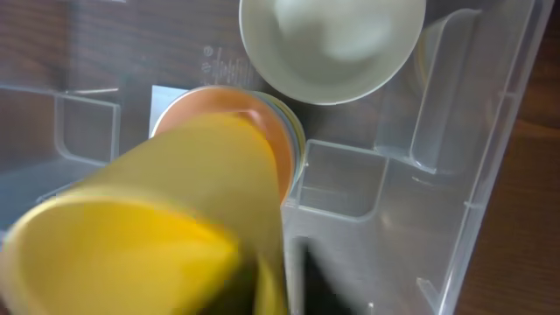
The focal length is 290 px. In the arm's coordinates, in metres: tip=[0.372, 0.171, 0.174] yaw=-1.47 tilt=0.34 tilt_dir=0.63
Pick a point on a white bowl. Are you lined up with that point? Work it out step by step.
White bowl: pixel (329, 47)
Spot straight below the gripper: (311, 166)
Error right in the picture ≈ 0.015 m
Error up in the picture ≈ 0.104 m
Picture right, in the arm's axes = (cos(yaw), sin(yaw)) = (cos(-1.47), sin(-1.47)) = (0.101, -0.995)
Picture up, in the arm's axes = (-sin(yaw), cos(yaw)) = (0.995, 0.101)
Move = error right * picture right + error up * picture up = 0.015 * (0.101, -0.995) + 0.104 * (0.995, 0.101) = (0.105, -0.004) m
Target = tip + move = (0.372, 0.171) + (0.105, -0.004) = (0.477, 0.167) m
Length of the move = sqrt(0.105^2 + (-0.004)^2) = 0.105 m
Lined up (within 0.02 m)? 0.105 >= 0.02, so no
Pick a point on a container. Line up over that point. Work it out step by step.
Container: pixel (389, 196)
Spot straight below the gripper: (311, 166)
Error right in the picture ≈ 0.074 m
Error up in the picture ≈ -0.027 m
Picture right, in the arm's axes = (cos(yaw), sin(yaw)) = (cos(-1.47), sin(-1.47)) = (0.101, -0.995)
Picture up, in the arm's axes = (-sin(yaw), cos(yaw)) = (0.995, 0.101)
Move = error right * picture right + error up * picture up = 0.074 * (0.101, -0.995) + (-0.027) * (0.995, 0.101) = (-0.019, -0.076) m
Target = tip + move = (0.372, 0.171) + (-0.019, -0.076) = (0.353, 0.095) m
Length of the move = sqrt((-0.019)^2 + (-0.076)^2) = 0.078 m
Already lined up (within 0.02 m)? 0.078 >= 0.02, so no
